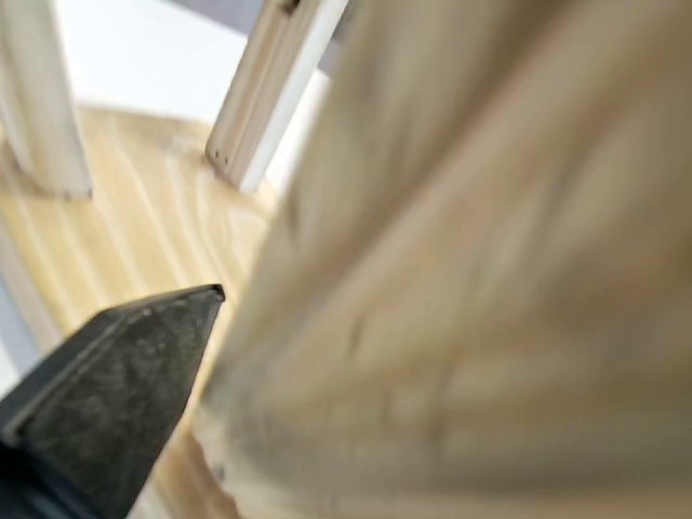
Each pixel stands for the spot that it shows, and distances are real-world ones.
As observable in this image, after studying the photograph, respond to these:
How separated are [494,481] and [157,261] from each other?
0.155 m

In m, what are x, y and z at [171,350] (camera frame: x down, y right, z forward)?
(0.017, -0.043, 0.073)

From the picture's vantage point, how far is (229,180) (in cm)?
24.3

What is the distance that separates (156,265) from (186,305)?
0.287ft

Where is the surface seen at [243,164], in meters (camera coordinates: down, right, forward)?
(-0.081, -0.088, 0.238)

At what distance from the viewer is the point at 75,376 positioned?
0.169ft

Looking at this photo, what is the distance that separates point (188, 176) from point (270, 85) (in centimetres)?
8.0

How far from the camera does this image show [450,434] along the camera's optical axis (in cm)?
8.0

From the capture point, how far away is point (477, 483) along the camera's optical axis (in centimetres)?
8.6

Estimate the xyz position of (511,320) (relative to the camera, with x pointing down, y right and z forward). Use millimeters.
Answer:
(12, 39, 86)

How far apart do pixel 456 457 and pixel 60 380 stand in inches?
3.26

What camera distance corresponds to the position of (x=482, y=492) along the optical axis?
87 millimetres

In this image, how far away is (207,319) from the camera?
0.277 ft

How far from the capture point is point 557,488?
0.084 meters

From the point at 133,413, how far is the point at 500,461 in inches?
3.27

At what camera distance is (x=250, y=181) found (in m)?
0.243

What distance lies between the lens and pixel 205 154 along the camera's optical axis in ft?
0.808
